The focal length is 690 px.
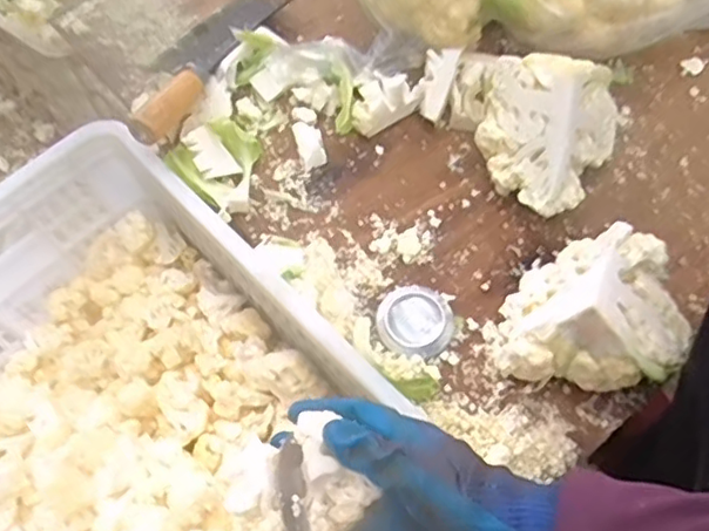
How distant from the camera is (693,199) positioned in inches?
24.51

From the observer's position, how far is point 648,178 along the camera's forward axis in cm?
64.3

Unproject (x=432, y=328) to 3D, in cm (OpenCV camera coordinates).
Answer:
(6.4, 5.2, 56.2)

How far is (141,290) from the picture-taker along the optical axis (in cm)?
74.4

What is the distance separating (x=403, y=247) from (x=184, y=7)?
41.0 cm

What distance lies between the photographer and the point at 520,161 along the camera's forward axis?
23.42 inches

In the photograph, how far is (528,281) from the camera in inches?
22.16

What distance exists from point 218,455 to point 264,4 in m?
0.47

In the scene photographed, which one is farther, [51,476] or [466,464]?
[51,476]

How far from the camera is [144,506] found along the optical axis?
0.59 meters

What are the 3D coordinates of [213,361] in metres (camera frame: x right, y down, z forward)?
(-0.142, 0.096, 0.689)

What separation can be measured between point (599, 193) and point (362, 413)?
34.0cm

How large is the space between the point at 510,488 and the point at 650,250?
240 mm

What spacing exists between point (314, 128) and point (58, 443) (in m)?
0.39

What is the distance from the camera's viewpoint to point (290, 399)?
2.122 feet

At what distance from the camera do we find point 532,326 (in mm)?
506

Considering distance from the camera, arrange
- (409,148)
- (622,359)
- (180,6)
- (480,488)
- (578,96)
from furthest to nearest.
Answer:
(180,6) → (409,148) → (578,96) → (622,359) → (480,488)

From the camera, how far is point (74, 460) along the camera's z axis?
635 mm

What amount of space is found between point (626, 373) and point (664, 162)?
10.08 inches

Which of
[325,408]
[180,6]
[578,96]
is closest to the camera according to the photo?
[325,408]

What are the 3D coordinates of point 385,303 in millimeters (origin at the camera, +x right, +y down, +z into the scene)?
(26, 32, 585)

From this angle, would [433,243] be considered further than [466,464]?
Yes

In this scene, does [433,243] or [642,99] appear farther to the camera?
[642,99]
